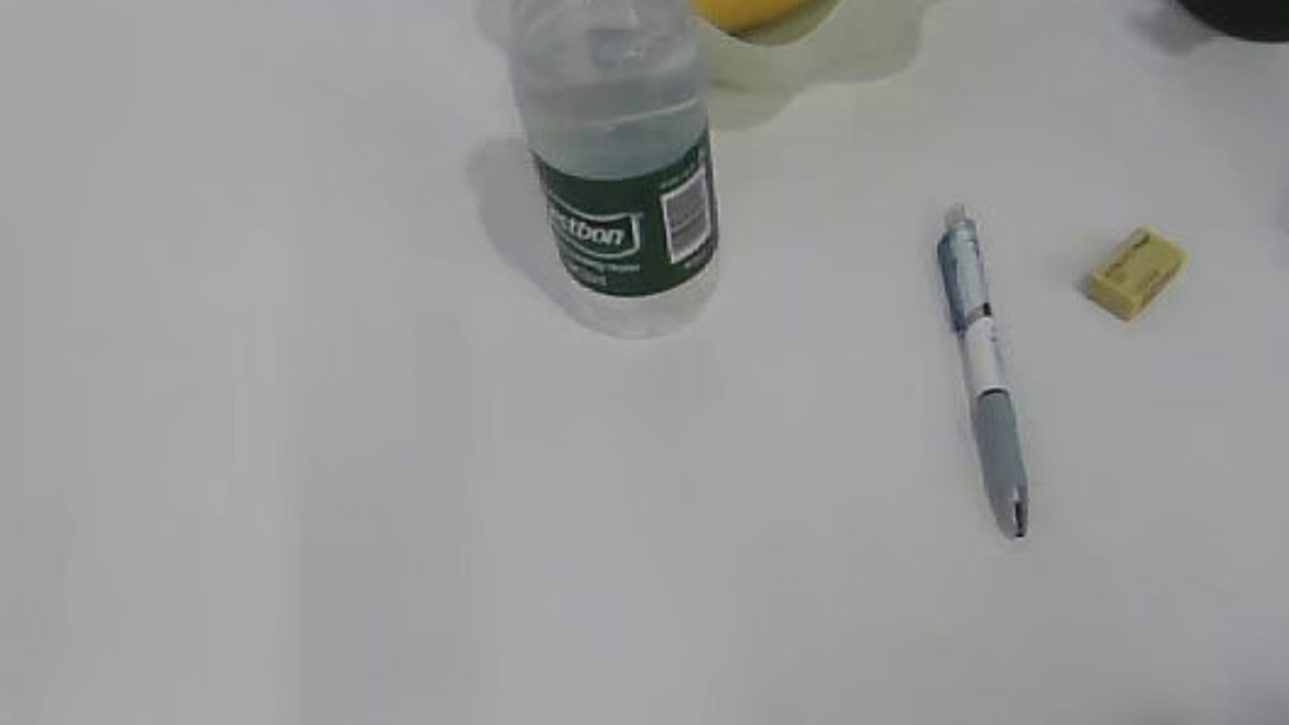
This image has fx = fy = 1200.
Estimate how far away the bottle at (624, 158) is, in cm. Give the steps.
Actual size ≈ 5.4 cm
Edges: (539, 168), (708, 149)
Size in pixels = √((708 − 539)² + (168 − 149)²) = 170 px
Distance = focal length × actual size ÷ size in pixels = 1200 × 5.4 ÷ 170 = 38.1 cm
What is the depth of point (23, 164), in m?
0.49
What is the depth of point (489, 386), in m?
0.42
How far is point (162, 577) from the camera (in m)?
0.39
